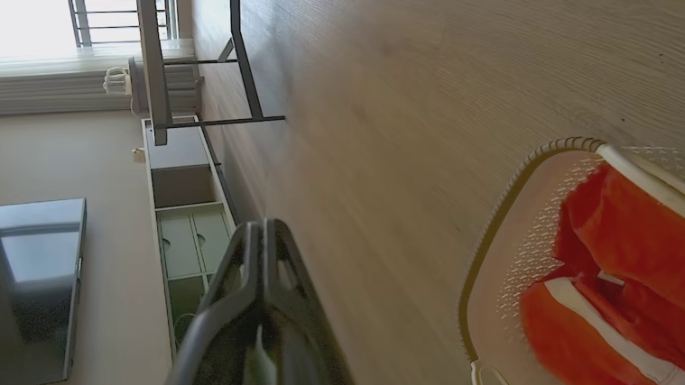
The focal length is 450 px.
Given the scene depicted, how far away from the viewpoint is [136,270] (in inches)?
82.90

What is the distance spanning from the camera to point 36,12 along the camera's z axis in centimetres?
292.1

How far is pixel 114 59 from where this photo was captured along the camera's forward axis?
3.12 metres

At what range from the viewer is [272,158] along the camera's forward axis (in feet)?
5.85

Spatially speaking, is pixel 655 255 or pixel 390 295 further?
pixel 390 295

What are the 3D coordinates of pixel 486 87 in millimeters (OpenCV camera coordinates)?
(205, -153, 678)

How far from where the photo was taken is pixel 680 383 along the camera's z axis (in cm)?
42.8

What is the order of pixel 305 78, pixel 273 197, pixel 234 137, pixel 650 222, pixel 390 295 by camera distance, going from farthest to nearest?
1. pixel 234 137
2. pixel 273 197
3. pixel 305 78
4. pixel 390 295
5. pixel 650 222

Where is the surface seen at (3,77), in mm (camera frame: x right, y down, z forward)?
(-2491, -841, 2852)

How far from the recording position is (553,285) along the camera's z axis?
20.06 inches

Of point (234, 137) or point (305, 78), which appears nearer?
point (305, 78)

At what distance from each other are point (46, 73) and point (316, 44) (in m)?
2.76

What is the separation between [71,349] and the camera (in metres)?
1.63

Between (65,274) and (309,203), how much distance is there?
128.8cm

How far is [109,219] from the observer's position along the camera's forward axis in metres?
2.34

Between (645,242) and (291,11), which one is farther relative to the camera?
(291,11)

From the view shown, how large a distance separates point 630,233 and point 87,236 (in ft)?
7.88

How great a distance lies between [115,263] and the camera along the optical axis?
2108mm

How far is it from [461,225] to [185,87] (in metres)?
3.11

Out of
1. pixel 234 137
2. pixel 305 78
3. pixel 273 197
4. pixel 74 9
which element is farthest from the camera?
pixel 74 9

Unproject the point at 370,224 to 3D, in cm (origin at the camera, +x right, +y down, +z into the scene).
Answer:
(6.3, 7.2, 107.5)

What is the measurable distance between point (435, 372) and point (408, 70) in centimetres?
57.6

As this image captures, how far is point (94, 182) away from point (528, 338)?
2.68 metres
